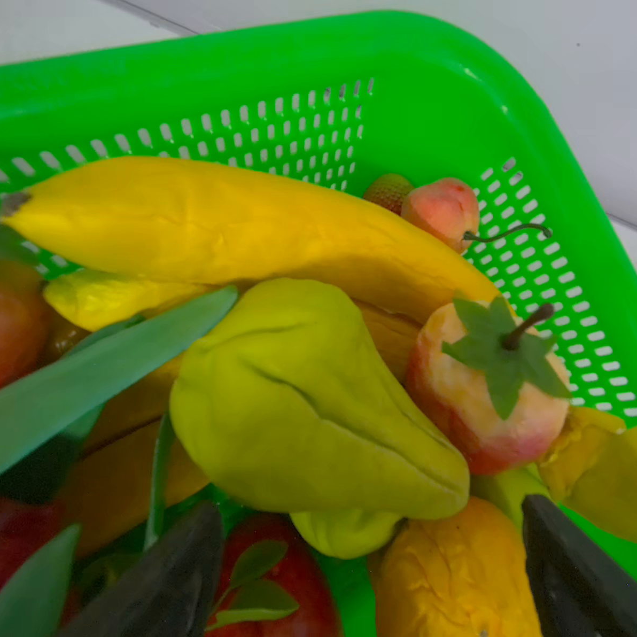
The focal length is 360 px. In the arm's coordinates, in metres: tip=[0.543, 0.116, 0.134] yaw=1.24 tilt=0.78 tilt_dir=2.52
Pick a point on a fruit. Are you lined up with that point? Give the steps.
Fruit: at (300, 426)
Going straight down, the gripper lands at: (359, 512)
Gap right in the image: about -0.018 m
Gap up in the image: about 0.021 m
Image right, in the arm's axes = (cos(yaw), sin(yaw)) = (cos(1.24), sin(1.24)) = (0.325, 0.946)
Image up, in the arm's axes = (-sin(yaw), cos(yaw)) = (-0.946, 0.325)
Move = gap right * image right + gap up * image up = -0.018 * (0.325, 0.946) + 0.021 * (-0.946, 0.325) = (-0.026, -0.010) m
Target = tip + move = (0.543, 0.116) + (-0.026, -0.010) = (0.517, 0.106) m
Length of the move = sqrt((-0.026)^2 + (-0.010)^2) = 0.028 m
Lined up (within 0.02 m)? 0.028 >= 0.02, so no
